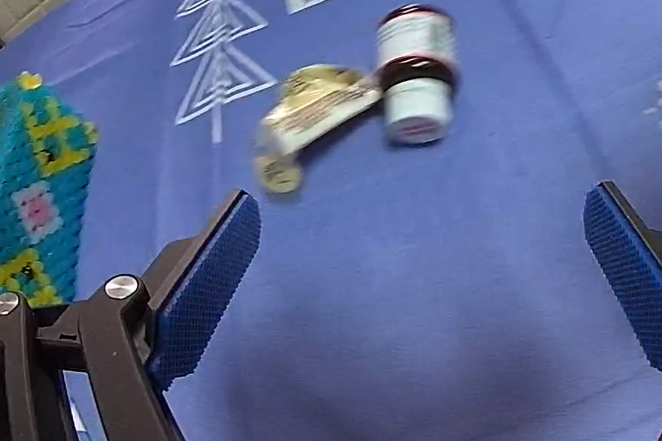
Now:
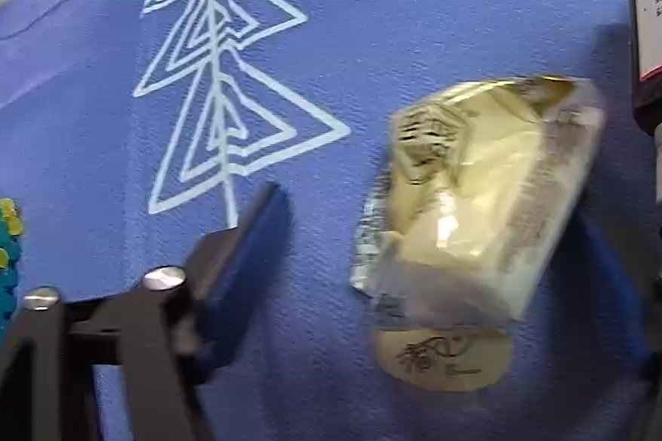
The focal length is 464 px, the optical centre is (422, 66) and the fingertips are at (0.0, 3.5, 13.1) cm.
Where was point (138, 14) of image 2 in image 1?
[173, 17]
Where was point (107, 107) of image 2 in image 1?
[153, 71]
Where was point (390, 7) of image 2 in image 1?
[307, 21]
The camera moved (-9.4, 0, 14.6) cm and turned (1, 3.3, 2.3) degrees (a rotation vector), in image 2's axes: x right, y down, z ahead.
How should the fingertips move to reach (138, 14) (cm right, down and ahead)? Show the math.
Same point in image 1: (173, 17)
Lens distortion: large, but it has little effect on this depth
With the camera's turn undone = (173, 17) rotated by (-1, -3.3, -2.3) degrees = (136, 35)
Shift in y = 35 − 14 = 21 px
Pixels from centre = 35 − 66 = -31 px
Depth = (focal length × move down − pixels from centre × move ahead) ÷ shift = (464 × 0 − (-31) × 14.6) ÷ 21 = (0 − (-452.6)) ÷ 21 = 452.6 ÷ 21 = 21.6 cm
Right of the camera ≈ -15.4 cm
Down from the camera ≈ -2.8 cm
Offset = (right, down, depth) − fingertips = (-15.4, -2.8, 21.6) − (0.0, 3.5, 13.1) = (-15.4, -6.3, 8.5) cm
Between the fingers? no
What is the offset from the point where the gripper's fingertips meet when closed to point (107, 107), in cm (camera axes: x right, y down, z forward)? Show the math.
Same point in image 1: (153, 71)
Lens distortion: too large to triangulate
Depth by eye ≈ 18.4 cm
Right of the camera ≈ -15.1 cm
Down from the camera ≈ 1.9 cm
Offset = (right, down, depth) − fingertips = (-15.1, 1.9, 18.4) − (0.0, 3.5, 13.1) = (-15.1, -1.6, 5.3) cm
Between the fingers? no
